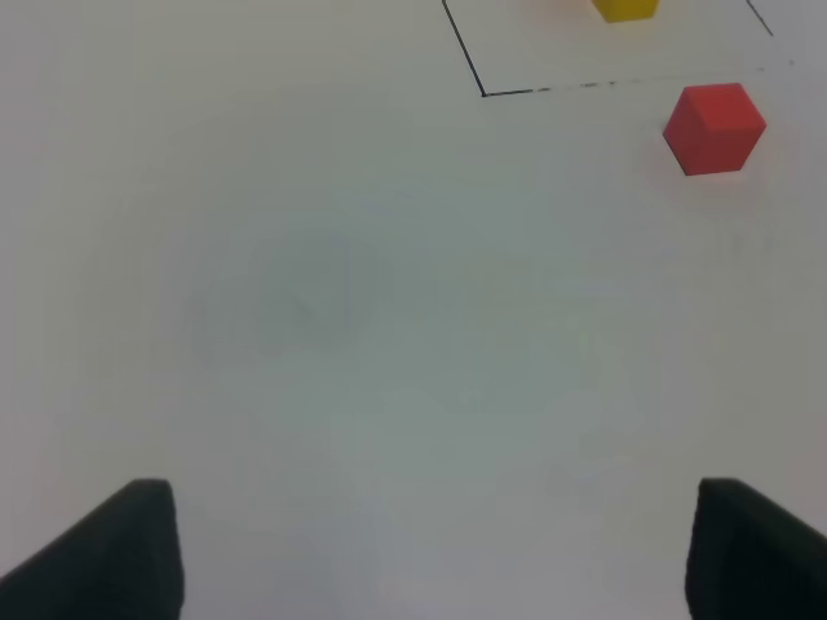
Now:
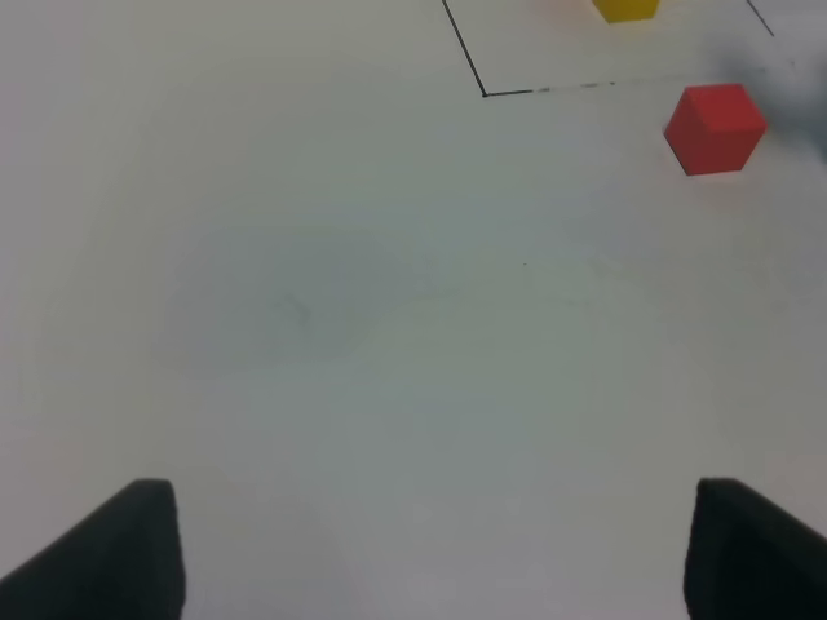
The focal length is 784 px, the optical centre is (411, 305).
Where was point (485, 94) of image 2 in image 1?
[484, 95]
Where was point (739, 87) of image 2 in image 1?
[738, 86]
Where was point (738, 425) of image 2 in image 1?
[738, 425]
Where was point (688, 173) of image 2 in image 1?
[686, 173]
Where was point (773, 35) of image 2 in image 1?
[772, 35]
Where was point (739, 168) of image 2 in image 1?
[739, 168]
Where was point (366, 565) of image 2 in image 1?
[366, 566]
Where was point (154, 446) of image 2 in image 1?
[153, 447]
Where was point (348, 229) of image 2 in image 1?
[347, 229]
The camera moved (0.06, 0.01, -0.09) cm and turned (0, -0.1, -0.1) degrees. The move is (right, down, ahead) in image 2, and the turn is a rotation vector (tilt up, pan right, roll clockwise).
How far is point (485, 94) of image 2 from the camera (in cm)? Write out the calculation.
In image 1: (484, 95)
Lens distortion: small
With the camera's turn undone = (484, 95) rotated by (0, 0.1, 0.1) degrees = (486, 95)
Shift in x = 486 - 485 = 1 px, too small to triangulate
Depth by eye ≈ 50.9 cm
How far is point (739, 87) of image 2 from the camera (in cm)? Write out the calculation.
In image 1: (738, 86)
Lens distortion: small
With the camera's turn undone = (738, 86) rotated by (0, 0.1, 0.1) degrees = (740, 86)
Shift in x = 740 - 739 = 1 px, too small to triangulate
Depth by eye ≈ 47.4 cm
